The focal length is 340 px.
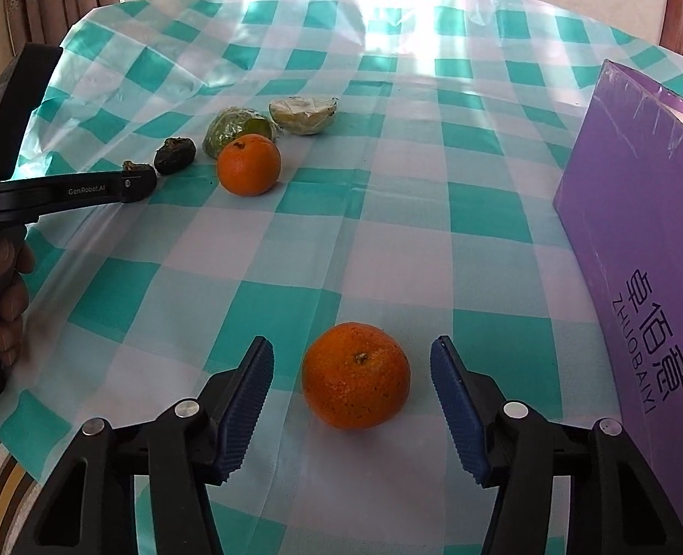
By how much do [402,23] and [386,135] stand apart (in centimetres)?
33.1

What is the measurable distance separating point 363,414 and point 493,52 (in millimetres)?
543

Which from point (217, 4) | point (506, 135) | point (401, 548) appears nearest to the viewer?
point (401, 548)

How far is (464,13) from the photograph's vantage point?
0.397 meters

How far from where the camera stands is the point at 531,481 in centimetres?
5.0

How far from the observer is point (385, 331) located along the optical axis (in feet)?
0.511

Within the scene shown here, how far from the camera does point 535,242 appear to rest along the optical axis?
18.9cm

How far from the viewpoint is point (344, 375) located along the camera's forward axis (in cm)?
11.0

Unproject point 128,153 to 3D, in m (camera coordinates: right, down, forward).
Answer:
(-0.229, -0.129, 0.289)

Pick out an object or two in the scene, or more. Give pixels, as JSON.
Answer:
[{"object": "purple box", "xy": [678, 291]}]

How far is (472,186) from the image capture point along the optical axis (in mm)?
227

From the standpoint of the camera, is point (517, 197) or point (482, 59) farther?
point (482, 59)

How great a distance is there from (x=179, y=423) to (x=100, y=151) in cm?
39.9

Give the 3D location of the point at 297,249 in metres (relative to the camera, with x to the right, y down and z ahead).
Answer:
(-0.025, -0.016, 0.191)

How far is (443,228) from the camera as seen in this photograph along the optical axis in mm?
199

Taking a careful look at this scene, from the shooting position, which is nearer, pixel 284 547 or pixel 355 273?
pixel 284 547

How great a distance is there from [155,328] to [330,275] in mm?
99

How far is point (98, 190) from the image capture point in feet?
0.492
